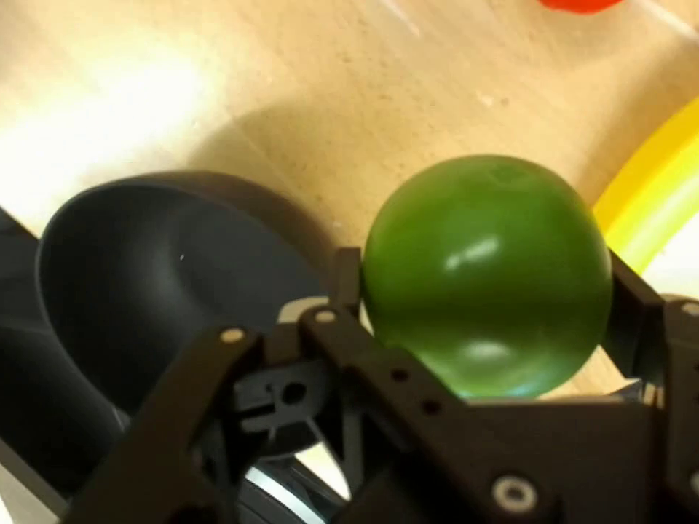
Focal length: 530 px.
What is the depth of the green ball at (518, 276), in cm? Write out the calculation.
True span ≈ 6.6 cm
Edges: (362, 276), (611, 276)
Span in pixels = 611 − 362 = 249 px
Depth = focal length × true span ÷ span in pixels = 530 × 6.6 ÷ 249 = 14.0 cm
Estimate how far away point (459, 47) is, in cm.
23.4
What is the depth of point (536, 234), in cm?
13.1
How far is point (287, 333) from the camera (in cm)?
12.3
